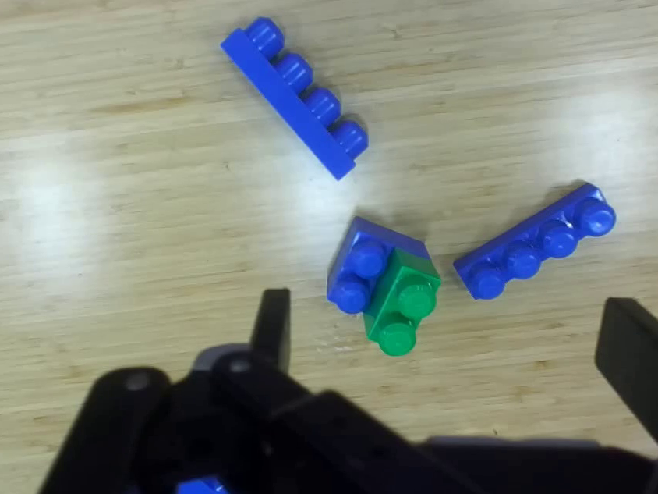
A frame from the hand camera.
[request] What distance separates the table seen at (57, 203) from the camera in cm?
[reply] 47
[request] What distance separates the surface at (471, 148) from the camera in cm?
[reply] 46
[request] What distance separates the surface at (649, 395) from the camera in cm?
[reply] 13
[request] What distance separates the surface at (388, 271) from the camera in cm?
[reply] 43
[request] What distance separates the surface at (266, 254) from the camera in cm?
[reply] 49
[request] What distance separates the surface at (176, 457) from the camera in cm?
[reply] 11
